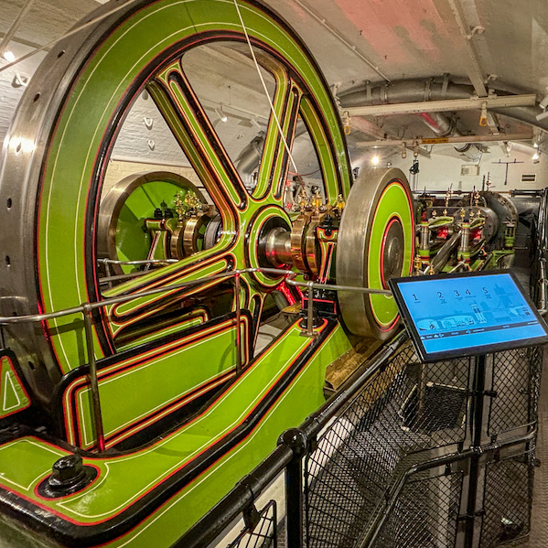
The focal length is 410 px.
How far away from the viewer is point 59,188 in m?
1.53

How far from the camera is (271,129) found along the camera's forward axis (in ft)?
9.33

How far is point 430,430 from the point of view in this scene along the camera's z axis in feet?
7.79

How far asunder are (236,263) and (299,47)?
1598 mm

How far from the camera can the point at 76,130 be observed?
157 centimetres

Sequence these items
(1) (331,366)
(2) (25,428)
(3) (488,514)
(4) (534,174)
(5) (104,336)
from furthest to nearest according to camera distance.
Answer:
(4) (534,174), (1) (331,366), (3) (488,514), (5) (104,336), (2) (25,428)

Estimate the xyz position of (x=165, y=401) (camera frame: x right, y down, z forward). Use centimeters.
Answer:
(-50, 58, 187)

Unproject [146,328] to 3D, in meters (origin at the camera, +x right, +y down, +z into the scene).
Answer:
(-0.70, 0.30, 2.27)

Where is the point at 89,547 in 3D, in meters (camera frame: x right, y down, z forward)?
(-0.46, 0.67, 1.01)

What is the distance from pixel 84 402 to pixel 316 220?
5.51 ft

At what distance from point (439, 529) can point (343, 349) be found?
3.51 feet

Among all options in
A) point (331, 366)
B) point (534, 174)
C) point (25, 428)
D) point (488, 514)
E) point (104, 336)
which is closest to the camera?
point (25, 428)

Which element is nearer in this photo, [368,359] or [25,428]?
[25,428]

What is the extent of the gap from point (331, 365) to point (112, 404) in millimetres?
1335

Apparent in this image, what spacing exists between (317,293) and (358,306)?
1.23ft

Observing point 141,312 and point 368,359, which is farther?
point 368,359

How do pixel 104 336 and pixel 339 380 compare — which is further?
pixel 339 380

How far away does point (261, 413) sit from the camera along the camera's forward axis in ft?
6.13

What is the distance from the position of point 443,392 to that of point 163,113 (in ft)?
8.29

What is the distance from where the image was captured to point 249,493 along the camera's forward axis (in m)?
0.69

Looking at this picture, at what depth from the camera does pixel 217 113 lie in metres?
7.16

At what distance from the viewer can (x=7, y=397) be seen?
1410mm

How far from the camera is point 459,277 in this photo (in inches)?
62.7
